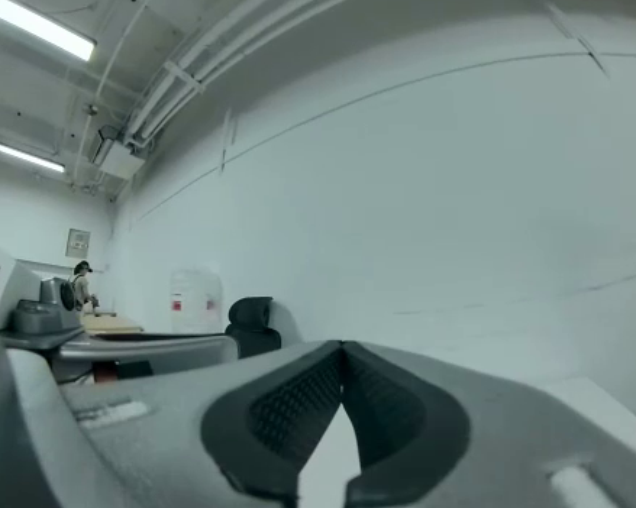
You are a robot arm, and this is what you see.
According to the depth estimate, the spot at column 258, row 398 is 61 mm from the camera.
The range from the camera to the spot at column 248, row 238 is 1378 mm.
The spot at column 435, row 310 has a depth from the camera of 766 mm.
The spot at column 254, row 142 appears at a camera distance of 1533 mm.
